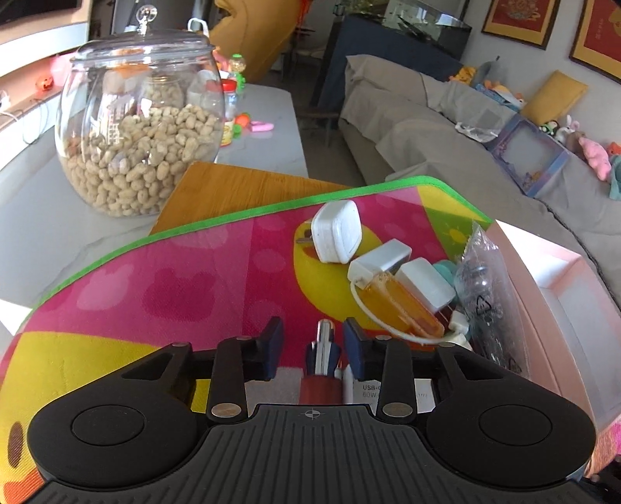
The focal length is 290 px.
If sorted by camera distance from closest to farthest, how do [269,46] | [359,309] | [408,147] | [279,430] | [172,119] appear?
1. [279,430]
2. [359,309]
3. [172,119]
4. [408,147]
5. [269,46]

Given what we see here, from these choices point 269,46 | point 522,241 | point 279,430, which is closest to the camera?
point 279,430

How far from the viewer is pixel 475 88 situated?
1.392 meters

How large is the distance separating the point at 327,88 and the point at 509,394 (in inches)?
85.29

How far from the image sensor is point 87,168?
0.277m

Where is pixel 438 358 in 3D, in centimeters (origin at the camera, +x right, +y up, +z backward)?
(4.1, -3.3, -8.3)

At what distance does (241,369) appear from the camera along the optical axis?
0.078m

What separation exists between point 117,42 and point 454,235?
484 millimetres

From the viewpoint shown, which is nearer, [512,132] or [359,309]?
[359,309]

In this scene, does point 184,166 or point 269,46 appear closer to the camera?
point 184,166

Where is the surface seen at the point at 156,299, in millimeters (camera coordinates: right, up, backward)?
(-94, -27, -157)

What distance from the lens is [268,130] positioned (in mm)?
709

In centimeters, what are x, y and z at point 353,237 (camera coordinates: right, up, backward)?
(3.1, 1.3, -21.5)

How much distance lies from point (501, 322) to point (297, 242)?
161 mm

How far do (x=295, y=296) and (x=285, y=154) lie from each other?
51.4 centimetres

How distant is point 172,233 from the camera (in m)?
0.205

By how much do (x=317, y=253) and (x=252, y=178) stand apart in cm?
13.9

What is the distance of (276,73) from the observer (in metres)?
3.149

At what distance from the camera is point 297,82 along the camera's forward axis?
2.902m

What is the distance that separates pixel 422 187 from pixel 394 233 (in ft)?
0.381

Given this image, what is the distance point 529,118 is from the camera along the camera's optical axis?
102.9 centimetres

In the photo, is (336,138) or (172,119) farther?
(336,138)

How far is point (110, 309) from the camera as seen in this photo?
0.477 feet
